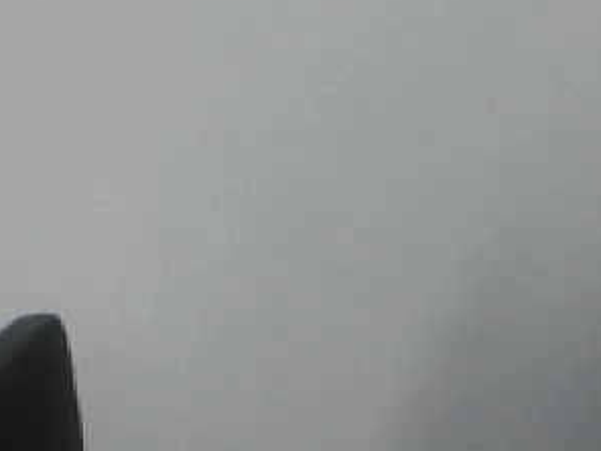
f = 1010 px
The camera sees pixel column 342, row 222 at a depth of 0.29 m.
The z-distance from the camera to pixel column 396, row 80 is 0.30 m.
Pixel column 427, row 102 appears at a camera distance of 0.30 m.
